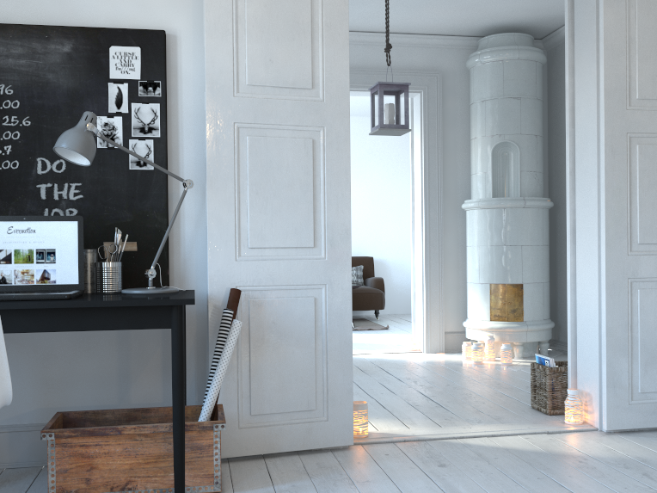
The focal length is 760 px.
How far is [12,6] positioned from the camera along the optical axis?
335 centimetres

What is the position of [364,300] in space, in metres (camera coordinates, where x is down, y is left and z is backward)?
(0.70, -0.46, -9.77)

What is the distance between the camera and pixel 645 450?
3437mm

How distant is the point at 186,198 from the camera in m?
3.47

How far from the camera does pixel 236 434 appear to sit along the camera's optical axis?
132 inches

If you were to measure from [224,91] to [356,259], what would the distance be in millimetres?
7292

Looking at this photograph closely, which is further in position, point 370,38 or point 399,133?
point 370,38

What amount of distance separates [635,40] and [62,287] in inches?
115

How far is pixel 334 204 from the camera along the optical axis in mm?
3497

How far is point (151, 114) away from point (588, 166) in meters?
2.19

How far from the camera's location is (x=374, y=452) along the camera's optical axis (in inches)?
137

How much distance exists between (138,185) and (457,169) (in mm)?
4049

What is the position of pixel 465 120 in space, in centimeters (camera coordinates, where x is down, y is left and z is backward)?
(-114, -124, -688)

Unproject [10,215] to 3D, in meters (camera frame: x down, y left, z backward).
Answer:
(-0.13, 1.36, -3.28)

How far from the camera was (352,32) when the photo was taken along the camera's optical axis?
21.6ft

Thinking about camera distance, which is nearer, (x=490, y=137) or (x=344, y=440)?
(x=344, y=440)

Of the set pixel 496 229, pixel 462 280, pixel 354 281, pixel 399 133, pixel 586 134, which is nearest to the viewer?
pixel 586 134

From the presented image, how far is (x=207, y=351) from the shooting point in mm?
3331

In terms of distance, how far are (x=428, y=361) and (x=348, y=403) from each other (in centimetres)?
282

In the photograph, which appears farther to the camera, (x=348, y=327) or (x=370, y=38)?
(x=370, y=38)

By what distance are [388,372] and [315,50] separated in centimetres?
294

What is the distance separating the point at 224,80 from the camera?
3.34 meters

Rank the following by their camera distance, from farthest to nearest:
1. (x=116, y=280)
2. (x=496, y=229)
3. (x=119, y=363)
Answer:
(x=496, y=229), (x=119, y=363), (x=116, y=280)
